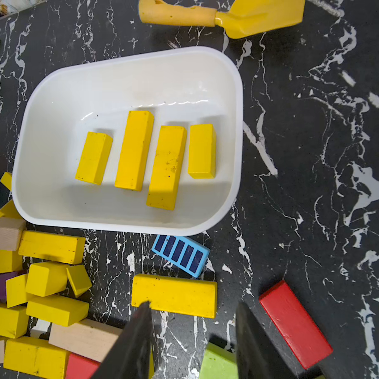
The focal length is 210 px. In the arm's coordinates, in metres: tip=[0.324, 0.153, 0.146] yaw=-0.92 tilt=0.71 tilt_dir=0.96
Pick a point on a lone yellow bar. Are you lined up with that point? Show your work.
Lone yellow bar: at (173, 295)
Going straight down, the gripper lands at: (228, 271)
Error right in the picture ≈ -0.054 m
Error up in the picture ≈ -0.022 m
Picture right, in the arm's axes = (cos(yaw), sin(yaw)) = (cos(-0.92), sin(-0.92)) = (0.606, -0.796)
Picture up, in the arm's axes = (-sin(yaw), cos(yaw)) = (0.796, 0.606)
Move = error right · picture right + error up · picture up = -0.054 · (0.606, -0.796) + (-0.022) · (0.796, 0.606) = (-0.050, 0.030) m
Goal = tip + move = (0.324, 0.153) + (-0.050, 0.030) = (0.274, 0.183) m
Distance to move = √((-0.050)² + 0.030²) = 0.058 m
Lined up (within 0.02 m)? 0.058 ≥ 0.02, so no
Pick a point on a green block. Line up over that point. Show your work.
Green block: at (216, 362)
Going straight down, the gripper lands at: (228, 271)
Error right in the picture ≈ -0.011 m
Error up in the picture ≈ -0.074 m
Picture right, in the arm's axes = (cos(yaw), sin(yaw)) = (cos(-0.92), sin(-0.92)) = (0.606, -0.796)
Picture up, in the arm's axes = (-sin(yaw), cos(yaw)) = (0.796, 0.606)
Move = error right · picture right + error up · picture up = -0.011 · (0.606, -0.796) + (-0.074) · (0.796, 0.606) = (-0.066, -0.036) m
Goal = tip + move = (0.324, 0.153) + (-0.066, -0.036) = (0.258, 0.117) m
Distance to move = √((-0.066)² + (-0.036)²) = 0.075 m
Lined up to begin with (within 0.02 m)? 0.075 ≥ 0.02, so no
